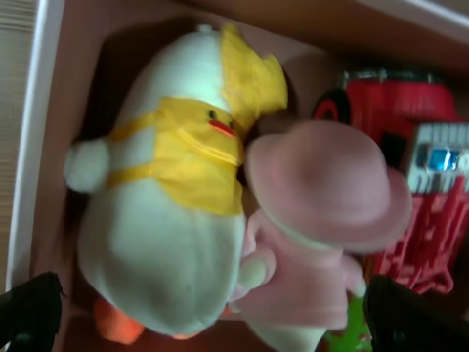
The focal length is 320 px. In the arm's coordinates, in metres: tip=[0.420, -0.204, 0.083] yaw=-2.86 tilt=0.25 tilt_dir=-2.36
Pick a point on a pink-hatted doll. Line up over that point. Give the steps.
Pink-hatted doll: pixel (334, 199)
Spot straight below the gripper: (197, 244)
Gap right in the image ≈ 0.052 m
Gap up in the image ≈ 0.016 m
Image right, in the arm's axes = (cos(yaw), sin(yaw)) = (cos(-2.86), sin(-2.86)) = (-0.961, -0.278)
Image up, in the arm's axes = (-sin(yaw), cos(yaw)) = (0.278, -0.961)
Move = gap right × image right + gap up × image up = 0.052 × (-0.961, -0.278) + 0.016 × (0.278, -0.961) = (-0.046, -0.030) m
Target = tip + move = (0.420, -0.204) + (-0.046, -0.030) = (0.374, -0.234) m
Length of the move = √((-0.046)² + (-0.030)²) = 0.055 m
Lined up before moving (within 0.02 m)? 0.055 ≥ 0.02, so no
